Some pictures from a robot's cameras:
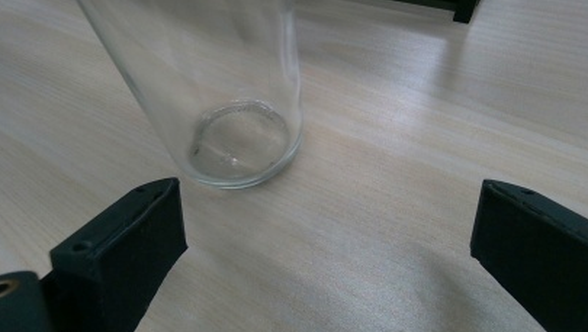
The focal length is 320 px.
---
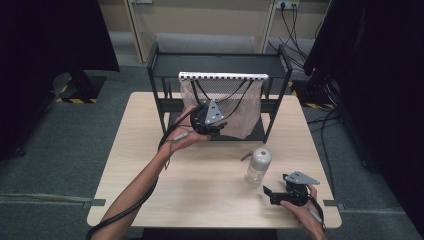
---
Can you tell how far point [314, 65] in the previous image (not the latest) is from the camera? approx. 189 millimeters
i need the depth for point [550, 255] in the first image approx. 65 millimeters
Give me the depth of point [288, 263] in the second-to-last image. approx. 119 millimeters
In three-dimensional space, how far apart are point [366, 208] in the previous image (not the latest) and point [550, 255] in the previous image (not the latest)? approx. 69 millimeters
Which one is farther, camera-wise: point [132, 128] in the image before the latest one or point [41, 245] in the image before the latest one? point [132, 128] in the image before the latest one
